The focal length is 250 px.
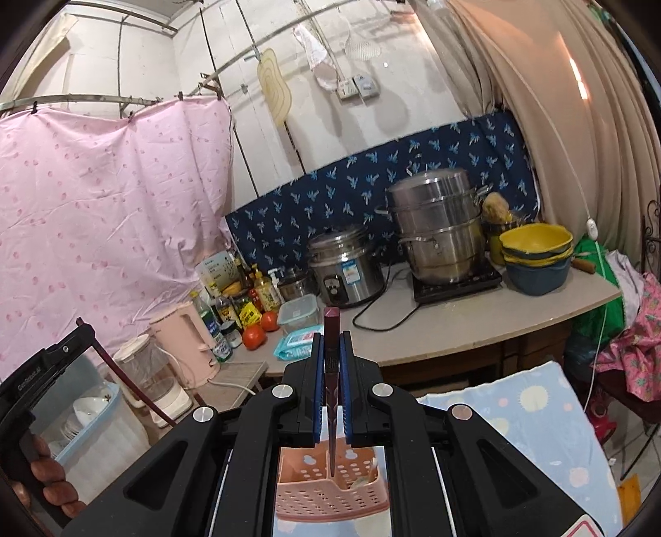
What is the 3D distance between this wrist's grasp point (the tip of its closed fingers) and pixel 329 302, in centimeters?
78.9

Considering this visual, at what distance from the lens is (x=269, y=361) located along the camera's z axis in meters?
0.747

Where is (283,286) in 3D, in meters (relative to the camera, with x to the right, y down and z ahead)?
(-0.218, 0.037, 1.129)

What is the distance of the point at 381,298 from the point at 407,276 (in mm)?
179

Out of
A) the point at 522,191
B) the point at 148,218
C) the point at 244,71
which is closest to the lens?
the point at 522,191

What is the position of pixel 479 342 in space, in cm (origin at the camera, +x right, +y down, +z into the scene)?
(33.7, 14.7, 50.5)

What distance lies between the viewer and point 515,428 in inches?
11.31

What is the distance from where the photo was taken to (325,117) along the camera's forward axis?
40.72 inches

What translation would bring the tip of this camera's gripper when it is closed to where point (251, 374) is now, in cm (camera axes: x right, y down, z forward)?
(-22.7, 23.6, 53.0)

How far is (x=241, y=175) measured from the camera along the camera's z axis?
1.231 meters

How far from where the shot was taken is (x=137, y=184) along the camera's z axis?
76.0 centimetres

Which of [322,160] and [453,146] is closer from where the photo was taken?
[453,146]

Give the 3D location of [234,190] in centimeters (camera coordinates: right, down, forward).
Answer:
(-53.1, -47.7, 127.1)

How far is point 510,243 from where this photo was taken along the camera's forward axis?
0.626 m

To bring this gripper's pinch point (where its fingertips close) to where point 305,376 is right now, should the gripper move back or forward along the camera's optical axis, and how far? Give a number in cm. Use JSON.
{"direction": "back", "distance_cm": 4.3}

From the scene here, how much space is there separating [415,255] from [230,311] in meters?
0.746

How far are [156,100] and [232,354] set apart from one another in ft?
4.171

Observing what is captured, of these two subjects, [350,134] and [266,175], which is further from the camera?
[266,175]

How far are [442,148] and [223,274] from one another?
1130mm

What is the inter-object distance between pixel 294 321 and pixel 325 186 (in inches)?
22.96

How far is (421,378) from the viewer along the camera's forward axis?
0.686m

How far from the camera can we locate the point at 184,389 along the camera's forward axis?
64.7 centimetres

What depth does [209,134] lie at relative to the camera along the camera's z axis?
40.42 inches

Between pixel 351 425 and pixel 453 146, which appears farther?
pixel 453 146

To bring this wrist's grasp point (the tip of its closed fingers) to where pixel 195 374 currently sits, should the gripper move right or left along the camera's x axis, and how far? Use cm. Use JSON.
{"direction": "left", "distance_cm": 41.4}

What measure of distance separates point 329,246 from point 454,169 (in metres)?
0.472

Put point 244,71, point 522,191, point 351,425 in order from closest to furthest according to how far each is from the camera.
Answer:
point 351,425
point 522,191
point 244,71
